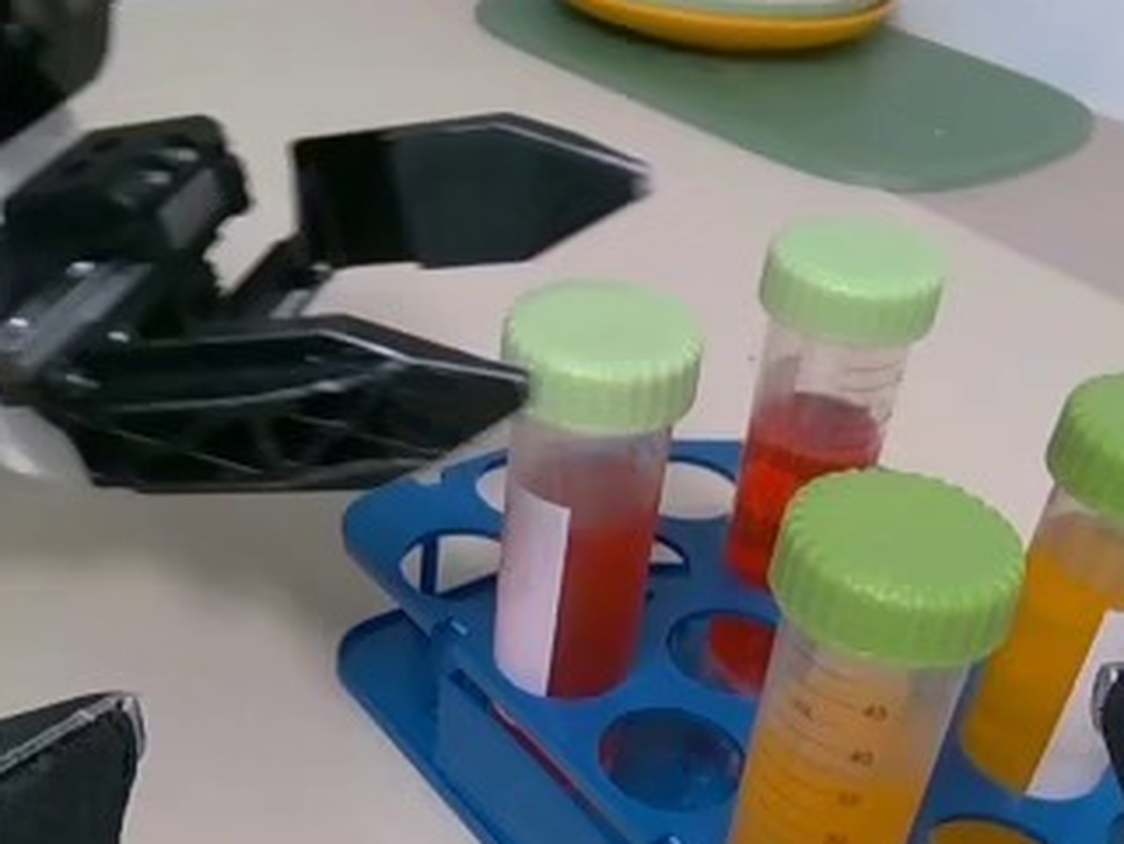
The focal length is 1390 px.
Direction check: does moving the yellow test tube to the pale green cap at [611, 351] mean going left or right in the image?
left
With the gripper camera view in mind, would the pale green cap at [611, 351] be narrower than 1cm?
nope
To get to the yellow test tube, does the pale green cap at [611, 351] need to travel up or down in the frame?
down
